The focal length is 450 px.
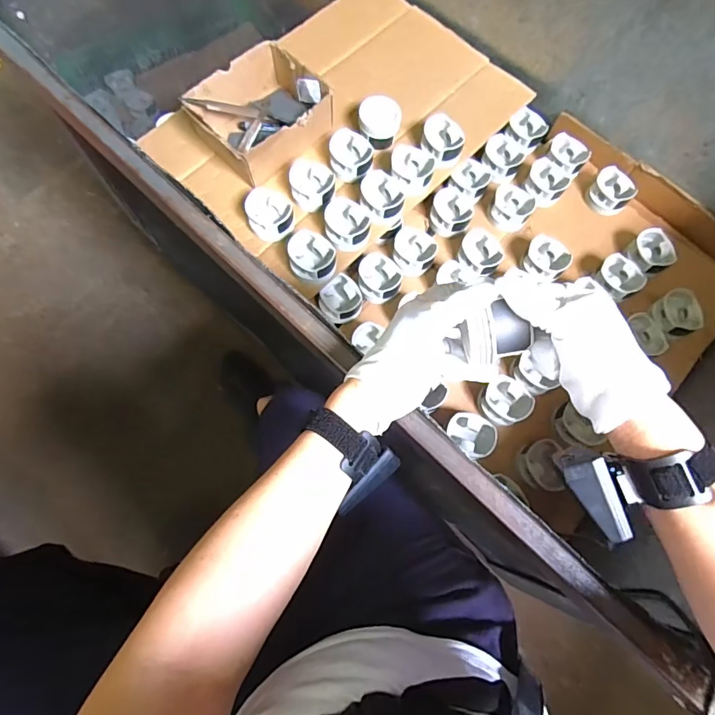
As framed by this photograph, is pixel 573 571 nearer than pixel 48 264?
Yes

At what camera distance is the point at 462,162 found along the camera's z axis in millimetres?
858

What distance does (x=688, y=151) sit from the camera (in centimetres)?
78.3

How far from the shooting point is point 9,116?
4.235ft

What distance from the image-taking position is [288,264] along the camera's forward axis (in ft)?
2.49

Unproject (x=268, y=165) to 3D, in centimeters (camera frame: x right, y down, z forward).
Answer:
(-15.5, -33.6, 78.8)

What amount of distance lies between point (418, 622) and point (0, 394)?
1.08 m

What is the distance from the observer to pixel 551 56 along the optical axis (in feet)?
2.74

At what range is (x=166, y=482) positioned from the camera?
1.04 m

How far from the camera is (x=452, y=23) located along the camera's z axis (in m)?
0.94

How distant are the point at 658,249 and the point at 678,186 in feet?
0.43

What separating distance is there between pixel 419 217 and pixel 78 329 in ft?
2.80

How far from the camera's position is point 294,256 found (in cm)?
72.8

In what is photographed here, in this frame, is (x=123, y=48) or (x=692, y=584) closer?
(x=692, y=584)

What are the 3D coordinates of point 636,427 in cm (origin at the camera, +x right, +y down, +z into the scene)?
(19.6, 4.9, 31.7)

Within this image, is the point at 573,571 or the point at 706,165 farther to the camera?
the point at 706,165

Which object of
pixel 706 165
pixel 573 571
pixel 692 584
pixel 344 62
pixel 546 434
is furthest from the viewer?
pixel 344 62

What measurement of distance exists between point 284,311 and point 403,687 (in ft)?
1.05

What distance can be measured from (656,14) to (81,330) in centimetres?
128.3

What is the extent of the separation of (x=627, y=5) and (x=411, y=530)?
843 millimetres

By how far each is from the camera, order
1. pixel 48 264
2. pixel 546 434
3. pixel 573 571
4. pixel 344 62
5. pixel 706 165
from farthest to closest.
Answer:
pixel 48 264
pixel 344 62
pixel 706 165
pixel 546 434
pixel 573 571

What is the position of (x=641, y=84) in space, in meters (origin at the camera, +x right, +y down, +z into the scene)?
(0.486, -0.466, 0.772)

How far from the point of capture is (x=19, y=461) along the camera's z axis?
1027 millimetres
